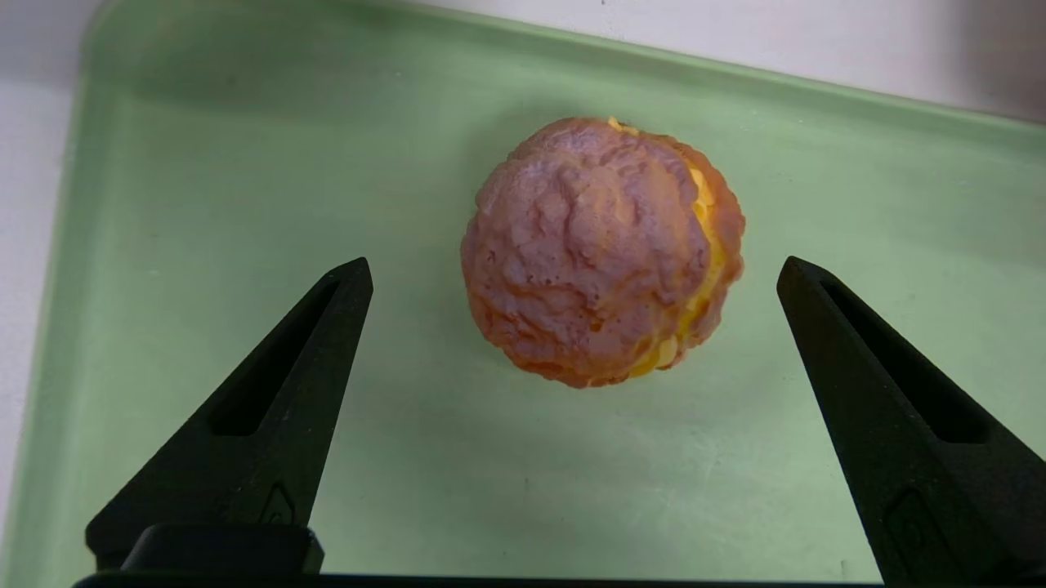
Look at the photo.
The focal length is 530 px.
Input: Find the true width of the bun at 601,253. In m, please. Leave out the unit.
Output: 0.070
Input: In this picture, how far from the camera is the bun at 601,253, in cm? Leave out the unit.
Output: 11.7
